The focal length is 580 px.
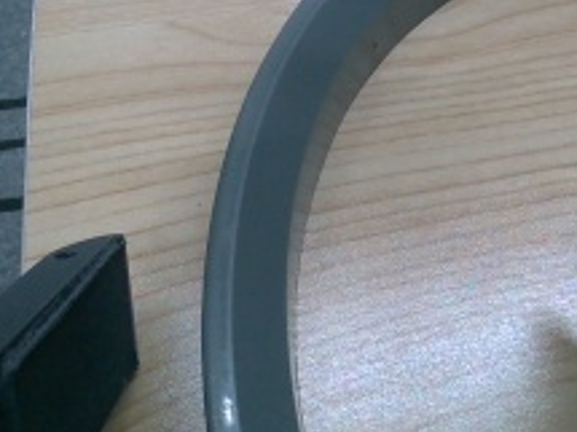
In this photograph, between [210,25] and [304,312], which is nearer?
[304,312]

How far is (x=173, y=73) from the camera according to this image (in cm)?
13.8

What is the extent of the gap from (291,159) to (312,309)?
1.09 inches

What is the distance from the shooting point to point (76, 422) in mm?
75

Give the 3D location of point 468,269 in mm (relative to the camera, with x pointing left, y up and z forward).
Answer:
(-35, -10, 110)

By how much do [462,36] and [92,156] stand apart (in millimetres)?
90

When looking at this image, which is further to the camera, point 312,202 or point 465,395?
point 312,202

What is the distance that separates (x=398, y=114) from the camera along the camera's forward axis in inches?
5.11

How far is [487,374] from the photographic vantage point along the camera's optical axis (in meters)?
0.100

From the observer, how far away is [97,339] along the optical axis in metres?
0.080

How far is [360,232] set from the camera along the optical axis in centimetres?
11.5

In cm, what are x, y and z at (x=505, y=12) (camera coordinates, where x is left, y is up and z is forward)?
(-5.4, 5.1, 14.5)

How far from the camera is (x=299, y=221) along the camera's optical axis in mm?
107

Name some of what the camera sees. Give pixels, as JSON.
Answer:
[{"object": "grey ring", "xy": [264, 277]}]

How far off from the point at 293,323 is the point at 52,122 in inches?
2.83

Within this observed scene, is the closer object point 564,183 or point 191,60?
point 564,183

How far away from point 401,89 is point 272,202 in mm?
51

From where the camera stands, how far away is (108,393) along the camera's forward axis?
0.084 metres
